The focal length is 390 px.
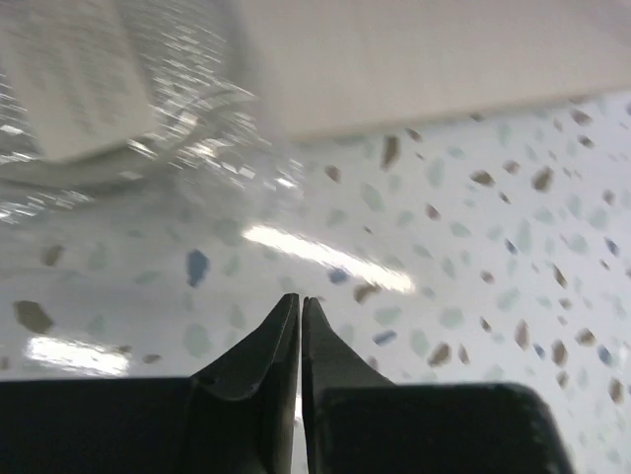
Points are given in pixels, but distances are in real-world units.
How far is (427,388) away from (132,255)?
0.213 metres

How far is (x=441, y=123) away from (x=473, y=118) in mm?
29

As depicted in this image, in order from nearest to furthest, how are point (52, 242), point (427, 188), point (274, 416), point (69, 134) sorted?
point (274, 416)
point (69, 134)
point (52, 242)
point (427, 188)

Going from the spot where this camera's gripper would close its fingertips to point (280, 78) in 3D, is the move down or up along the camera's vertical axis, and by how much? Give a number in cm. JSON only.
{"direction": "up", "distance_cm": 9.8}

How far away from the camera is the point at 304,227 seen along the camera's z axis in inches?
9.55

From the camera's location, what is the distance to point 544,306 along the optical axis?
0.299 meters

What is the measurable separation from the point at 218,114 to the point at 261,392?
13.5 centimetres

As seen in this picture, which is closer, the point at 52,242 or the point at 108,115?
the point at 108,115

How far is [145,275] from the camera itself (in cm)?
21.4

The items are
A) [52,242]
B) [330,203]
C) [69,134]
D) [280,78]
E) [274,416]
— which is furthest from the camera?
[330,203]

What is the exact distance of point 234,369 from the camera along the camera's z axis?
7.9 centimetres

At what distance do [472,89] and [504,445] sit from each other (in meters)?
0.214

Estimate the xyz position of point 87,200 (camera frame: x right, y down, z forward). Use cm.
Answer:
(-12.7, -2.1, 20.7)

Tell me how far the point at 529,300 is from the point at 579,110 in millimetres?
167

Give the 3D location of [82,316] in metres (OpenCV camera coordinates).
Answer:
(-0.128, 0.041, 0.204)

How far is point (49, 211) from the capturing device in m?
0.201

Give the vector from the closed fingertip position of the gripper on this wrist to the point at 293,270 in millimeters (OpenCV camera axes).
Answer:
(-10, -6, 91)

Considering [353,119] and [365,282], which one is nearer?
[353,119]

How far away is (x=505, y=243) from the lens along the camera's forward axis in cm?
29.0

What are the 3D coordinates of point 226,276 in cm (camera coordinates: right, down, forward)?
(-5.6, 2.2, 22.7)

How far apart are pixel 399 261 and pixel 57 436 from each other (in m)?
0.243

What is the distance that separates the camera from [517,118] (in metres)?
0.298

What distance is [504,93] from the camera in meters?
0.215

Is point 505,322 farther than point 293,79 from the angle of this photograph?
Yes

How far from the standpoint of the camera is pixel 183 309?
0.219m

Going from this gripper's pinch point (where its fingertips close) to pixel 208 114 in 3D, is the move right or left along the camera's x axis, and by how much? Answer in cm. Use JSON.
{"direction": "left", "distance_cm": 4.1}

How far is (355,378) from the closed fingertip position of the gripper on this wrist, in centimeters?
7.6
